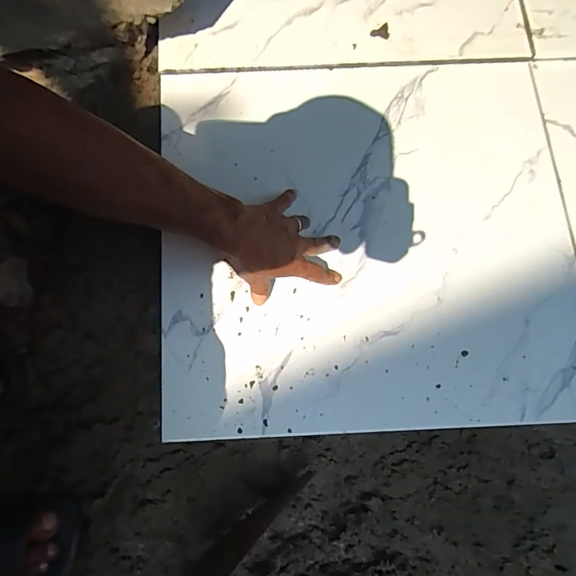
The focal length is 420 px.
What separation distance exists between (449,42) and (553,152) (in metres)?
0.20

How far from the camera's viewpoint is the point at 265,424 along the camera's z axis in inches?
17.29

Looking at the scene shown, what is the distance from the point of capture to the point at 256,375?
45.5 centimetres

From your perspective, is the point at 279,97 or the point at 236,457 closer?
the point at 236,457

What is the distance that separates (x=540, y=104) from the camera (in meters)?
0.61

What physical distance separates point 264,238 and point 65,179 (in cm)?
17.5

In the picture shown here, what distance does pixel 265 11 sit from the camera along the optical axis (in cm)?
60.3

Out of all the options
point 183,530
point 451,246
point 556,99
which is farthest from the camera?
point 556,99

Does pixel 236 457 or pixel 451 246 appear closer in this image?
pixel 236 457

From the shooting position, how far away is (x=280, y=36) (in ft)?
1.96

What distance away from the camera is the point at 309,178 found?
0.54 meters

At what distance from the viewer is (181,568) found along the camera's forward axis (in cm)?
38.7

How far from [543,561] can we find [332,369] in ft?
0.94

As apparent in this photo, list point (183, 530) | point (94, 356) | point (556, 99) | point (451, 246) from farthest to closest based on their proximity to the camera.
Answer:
point (556, 99) → point (451, 246) → point (94, 356) → point (183, 530)

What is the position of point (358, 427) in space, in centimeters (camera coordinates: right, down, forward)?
(7.5, 15.3, 44.8)

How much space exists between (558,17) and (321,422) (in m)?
0.64

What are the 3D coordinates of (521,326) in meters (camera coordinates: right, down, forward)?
(0.261, 0.047, 0.500)

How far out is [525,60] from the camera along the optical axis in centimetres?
62.8

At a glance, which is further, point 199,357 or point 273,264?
point 199,357

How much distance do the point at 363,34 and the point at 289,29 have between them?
99 mm

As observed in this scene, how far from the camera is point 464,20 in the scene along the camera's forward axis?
629 millimetres

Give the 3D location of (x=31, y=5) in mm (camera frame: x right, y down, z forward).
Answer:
(-290, -315, 477)

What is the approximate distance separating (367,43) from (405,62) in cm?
5.8
